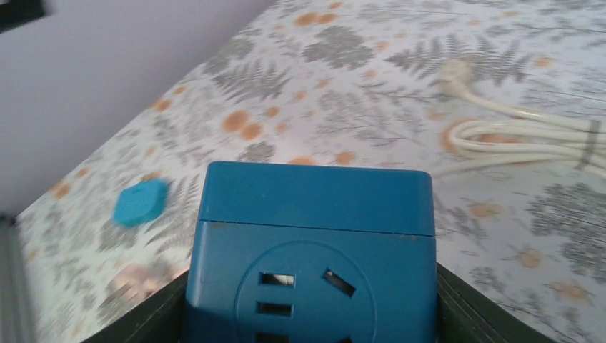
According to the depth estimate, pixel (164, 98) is 53.4 cm from the camera.
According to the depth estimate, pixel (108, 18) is 48.7 cm from the camera.
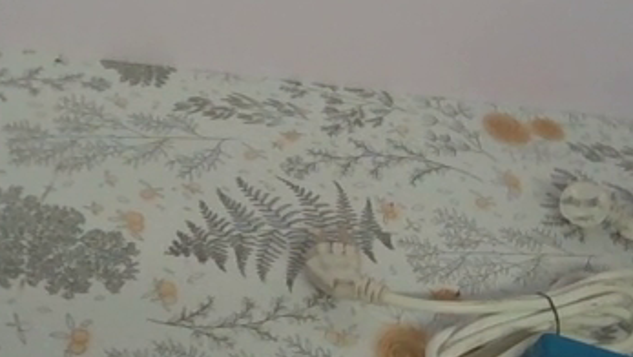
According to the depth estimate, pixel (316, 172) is 58.5 cm from the camera.
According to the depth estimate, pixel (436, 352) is 45.7 cm from the camera.
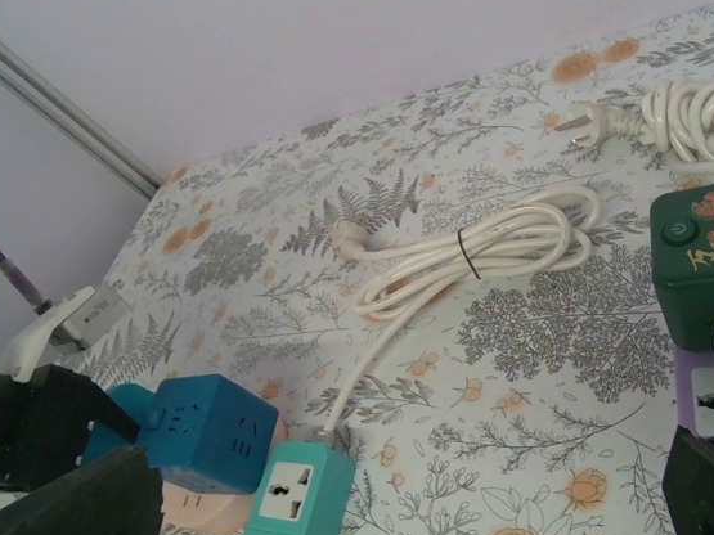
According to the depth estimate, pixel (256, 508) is 35.1 cm from the camera.
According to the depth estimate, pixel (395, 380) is 38.6 cm from the camera.
